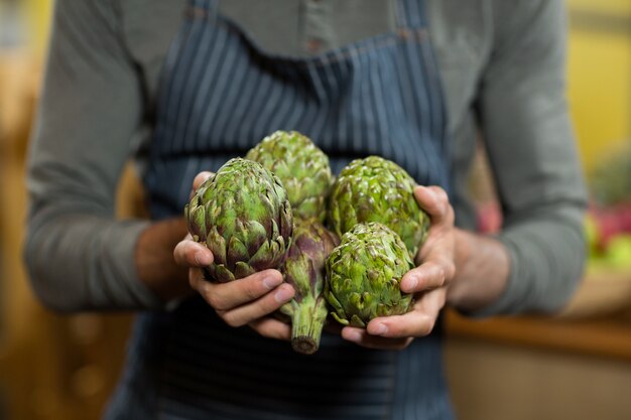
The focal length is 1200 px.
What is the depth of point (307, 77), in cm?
124.0
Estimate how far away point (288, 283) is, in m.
0.98
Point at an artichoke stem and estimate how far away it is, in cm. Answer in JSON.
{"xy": [307, 325], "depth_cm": 97.6}
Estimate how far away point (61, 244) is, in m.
1.24
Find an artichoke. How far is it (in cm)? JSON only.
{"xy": [307, 283], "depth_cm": 98.4}
